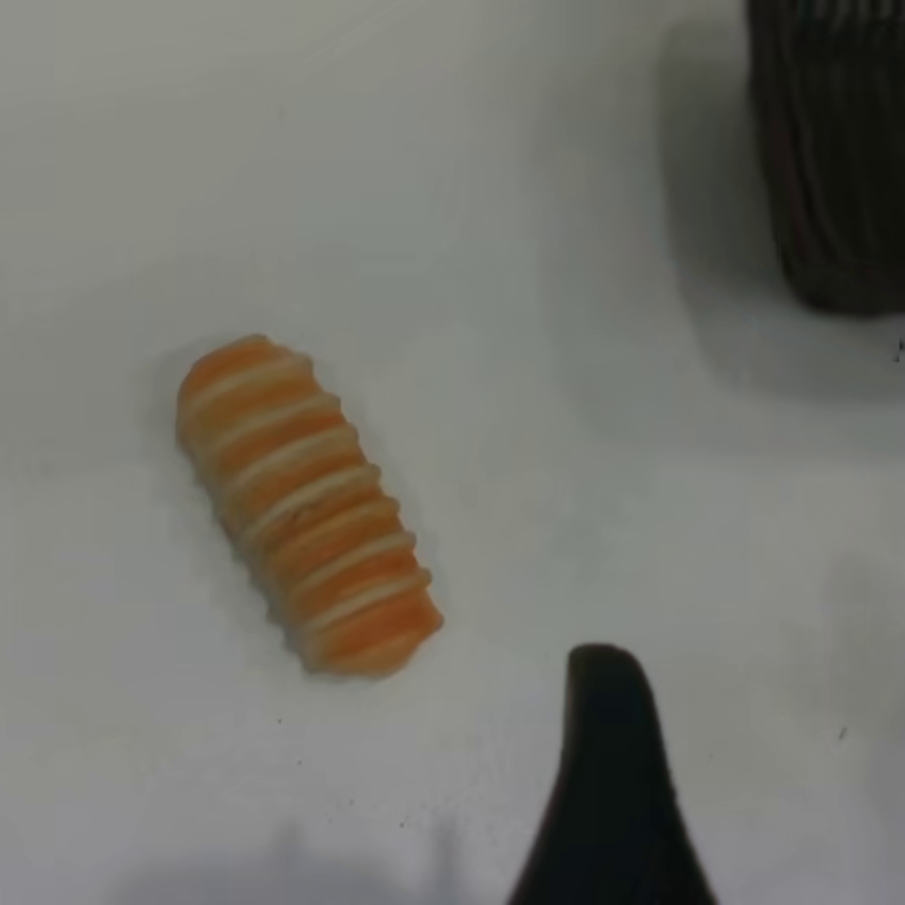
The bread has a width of 2.6 in.
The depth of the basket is 22.0 in.
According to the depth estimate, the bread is 17.3 in from the camera.
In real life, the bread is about 5.8 in long.
